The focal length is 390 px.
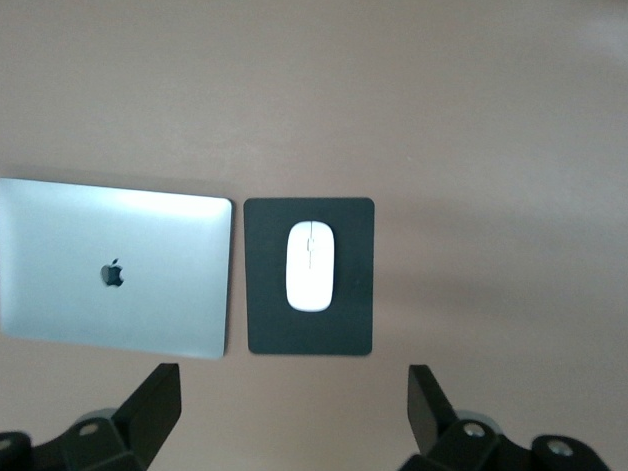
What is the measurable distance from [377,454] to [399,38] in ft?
1.768

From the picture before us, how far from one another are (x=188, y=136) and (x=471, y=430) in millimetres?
458

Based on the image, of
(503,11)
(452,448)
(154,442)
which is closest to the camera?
(452,448)

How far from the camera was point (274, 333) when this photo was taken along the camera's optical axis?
1.672 feet

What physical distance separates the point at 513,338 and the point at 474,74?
1.099ft

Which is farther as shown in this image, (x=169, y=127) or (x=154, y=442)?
(x=169, y=127)

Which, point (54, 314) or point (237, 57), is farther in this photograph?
point (54, 314)

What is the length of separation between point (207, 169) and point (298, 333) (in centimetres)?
24.0

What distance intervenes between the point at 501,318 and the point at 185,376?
0.425 meters

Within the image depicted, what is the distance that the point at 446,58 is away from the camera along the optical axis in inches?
17.91

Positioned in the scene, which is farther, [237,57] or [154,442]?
[237,57]

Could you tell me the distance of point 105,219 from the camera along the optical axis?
0.489 metres

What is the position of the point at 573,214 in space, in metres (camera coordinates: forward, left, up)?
(0.473, -0.322, 0.026)

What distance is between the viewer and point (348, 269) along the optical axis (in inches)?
19.44

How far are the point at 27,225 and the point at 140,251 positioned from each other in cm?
15.1

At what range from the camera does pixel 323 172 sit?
0.478 m

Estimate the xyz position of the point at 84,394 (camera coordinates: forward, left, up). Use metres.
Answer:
(0.531, 0.316, -0.219)

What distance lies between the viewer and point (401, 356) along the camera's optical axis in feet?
1.663

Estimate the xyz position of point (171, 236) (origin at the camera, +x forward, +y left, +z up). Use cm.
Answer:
(48.7, 17.9, -0.1)

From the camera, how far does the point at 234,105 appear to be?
1.547 feet

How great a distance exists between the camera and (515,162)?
1.534 feet

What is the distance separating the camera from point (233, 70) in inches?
18.34

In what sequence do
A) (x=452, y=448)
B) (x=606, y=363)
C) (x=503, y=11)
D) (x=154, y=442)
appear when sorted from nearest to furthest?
(x=452, y=448) → (x=154, y=442) → (x=503, y=11) → (x=606, y=363)
